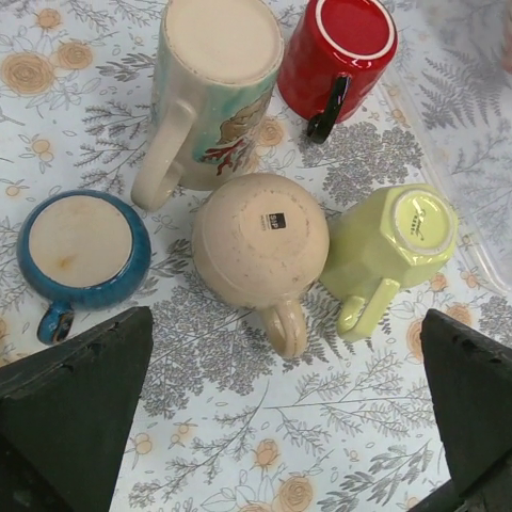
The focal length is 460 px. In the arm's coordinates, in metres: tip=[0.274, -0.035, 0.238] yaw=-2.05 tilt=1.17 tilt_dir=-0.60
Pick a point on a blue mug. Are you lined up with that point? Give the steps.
Blue mug: at (82, 237)
Spot straight below the gripper: (209, 360)
Error right in the picture: about -0.092 m
Error up in the picture: about 0.073 m
Picture right, in the arm's axes = (cos(yaw), sin(yaw)) = (cos(-2.05), sin(-2.05)) = (-0.461, -0.887)
Picture up, in the arm's axes = (-sin(yaw), cos(yaw)) = (0.887, -0.461)
Move = error right * picture right + error up * picture up = -0.092 * (-0.461, -0.887) + 0.073 * (0.887, -0.461) = (0.107, 0.048) m
Goal = tip + move = (0.274, -0.035) + (0.107, 0.048) = (0.381, 0.013) m
Distance to move = sqrt(0.107^2 + 0.048^2) = 0.117 m
Lined up (within 0.02 m)? 0.117 >= 0.02, so no
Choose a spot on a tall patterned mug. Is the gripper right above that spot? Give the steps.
Tall patterned mug: at (220, 34)
Spot straight below the gripper: (209, 360)
Error right in the picture: about -0.018 m (measured in the arm's xy plane; from this camera angle, the point appears right of the landing spot)
Error up in the picture: about 0.181 m
Picture right, in the arm's axes = (cos(yaw), sin(yaw)) = (cos(-2.05), sin(-2.05)) = (-0.461, -0.887)
Picture up, in the arm's axes = (-sin(yaw), cos(yaw)) = (0.887, -0.461)
Move = error right * picture right + error up * picture up = -0.018 * (-0.461, -0.887) + 0.181 * (0.887, -0.461) = (0.169, -0.067) m
Goal = tip + move = (0.274, -0.035) + (0.169, -0.067) = (0.443, -0.102) m
Distance to move = sqrt(0.169^2 + (-0.067)^2) = 0.182 m
Lined up (within 0.02 m)? 0.182 >= 0.02, so no
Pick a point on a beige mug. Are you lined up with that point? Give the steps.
Beige mug: at (260, 229)
Spot straight below the gripper: (209, 360)
Error right in the picture: about 0.019 m
Error up in the picture: about 0.080 m
Picture right, in the arm's axes = (cos(yaw), sin(yaw)) = (cos(-2.05), sin(-2.05)) = (-0.461, -0.887)
Picture up, in the arm's axes = (-sin(yaw), cos(yaw)) = (0.887, -0.461)
Move = error right * picture right + error up * picture up = 0.019 * (-0.461, -0.887) + 0.080 * (0.887, -0.461) = (0.062, -0.054) m
Goal = tip + move = (0.274, -0.035) + (0.062, -0.054) = (0.336, -0.089) m
Distance to move = sqrt(0.062^2 + (-0.054)^2) = 0.082 m
Lined up (within 0.02 m)? 0.082 >= 0.02, so no
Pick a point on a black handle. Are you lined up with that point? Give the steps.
Black handle: at (320, 123)
Spot straight below the gripper: (209, 360)
Error right in the picture: about 0.079 m
Error up in the picture: about 0.197 m
Picture right, in the arm's axes = (cos(yaw), sin(yaw)) = (cos(-2.05), sin(-2.05)) = (-0.461, -0.887)
Picture up, in the arm's axes = (-sin(yaw), cos(yaw)) = (0.887, -0.461)
Move = error right * picture right + error up * picture up = 0.079 * (-0.461, -0.887) + 0.197 * (0.887, -0.461) = (0.138, -0.161) m
Goal = tip + move = (0.274, -0.035) + (0.138, -0.161) = (0.412, -0.196) m
Distance to move = sqrt(0.138^2 + (-0.161)^2) = 0.212 m
Lined up (within 0.02 m)? 0.212 >= 0.02, so no
